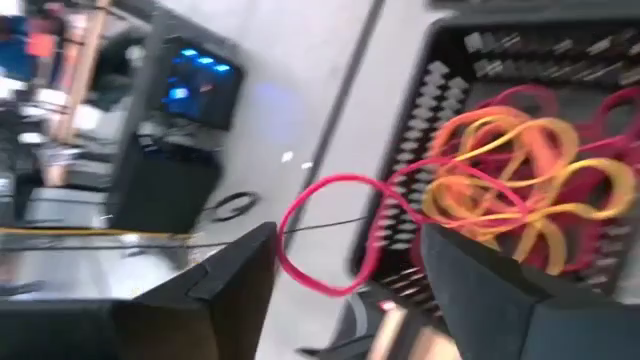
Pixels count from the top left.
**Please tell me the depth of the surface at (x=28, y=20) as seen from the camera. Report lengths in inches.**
It's about 72.1 inches away.

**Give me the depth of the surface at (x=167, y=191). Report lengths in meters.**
It's roughly 2.008 meters from the lens.

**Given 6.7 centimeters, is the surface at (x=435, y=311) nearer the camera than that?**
No

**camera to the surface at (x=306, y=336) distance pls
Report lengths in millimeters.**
I'd estimate 1480 millimeters.

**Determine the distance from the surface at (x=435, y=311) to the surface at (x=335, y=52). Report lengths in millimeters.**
That's roughly 1673 millimeters.

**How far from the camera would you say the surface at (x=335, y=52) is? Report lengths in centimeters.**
Maybe 166.7 centimeters.

